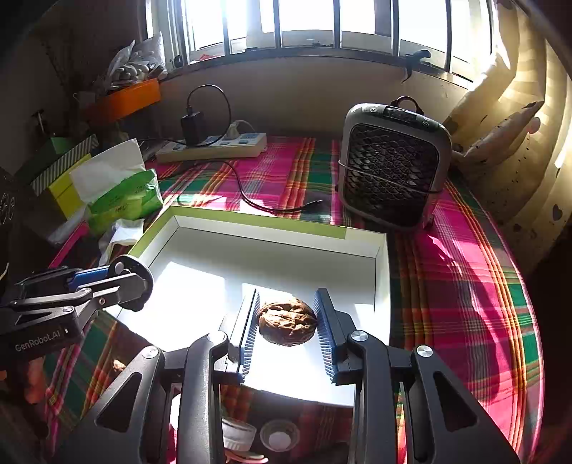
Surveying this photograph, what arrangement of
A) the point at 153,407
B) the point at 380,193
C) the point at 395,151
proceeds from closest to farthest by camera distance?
the point at 153,407, the point at 395,151, the point at 380,193

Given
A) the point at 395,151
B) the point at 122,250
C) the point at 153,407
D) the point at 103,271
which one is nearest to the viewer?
the point at 153,407

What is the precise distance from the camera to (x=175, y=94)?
475mm

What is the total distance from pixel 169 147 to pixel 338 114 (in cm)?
40.1

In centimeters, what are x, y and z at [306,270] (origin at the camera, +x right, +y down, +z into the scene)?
(2.1, 2.8, 20.4)

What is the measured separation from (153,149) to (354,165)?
1.846ft

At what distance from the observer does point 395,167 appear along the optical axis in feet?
0.610

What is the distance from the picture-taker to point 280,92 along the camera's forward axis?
0.442 meters

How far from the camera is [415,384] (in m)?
0.054

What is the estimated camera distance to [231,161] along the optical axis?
382 mm

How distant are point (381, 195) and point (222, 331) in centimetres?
20.0

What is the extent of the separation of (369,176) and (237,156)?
0.271 m

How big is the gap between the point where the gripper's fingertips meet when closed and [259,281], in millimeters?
74

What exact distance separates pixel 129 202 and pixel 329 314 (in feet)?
1.000

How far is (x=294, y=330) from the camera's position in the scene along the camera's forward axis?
0.097 metres

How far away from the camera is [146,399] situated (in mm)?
42

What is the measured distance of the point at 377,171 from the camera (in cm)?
20.1

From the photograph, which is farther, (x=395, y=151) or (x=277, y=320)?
(x=395, y=151)

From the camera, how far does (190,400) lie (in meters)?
0.047

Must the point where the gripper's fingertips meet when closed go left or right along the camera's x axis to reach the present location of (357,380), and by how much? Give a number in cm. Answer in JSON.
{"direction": "right", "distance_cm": 2.5}

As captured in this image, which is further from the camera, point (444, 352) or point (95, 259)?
point (95, 259)

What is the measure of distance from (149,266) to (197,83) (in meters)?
0.519

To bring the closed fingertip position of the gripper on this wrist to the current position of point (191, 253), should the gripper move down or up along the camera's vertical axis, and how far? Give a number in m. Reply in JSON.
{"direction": "up", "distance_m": 0.021}

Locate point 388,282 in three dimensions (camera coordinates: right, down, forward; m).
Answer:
(0.078, 0.032, 0.150)

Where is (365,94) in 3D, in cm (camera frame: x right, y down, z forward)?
(18.5, -33.3, 39.8)

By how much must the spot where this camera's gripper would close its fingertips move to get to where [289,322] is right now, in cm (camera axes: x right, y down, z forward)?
(0.2, 0.2, -3.1)

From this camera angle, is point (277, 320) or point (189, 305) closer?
point (277, 320)
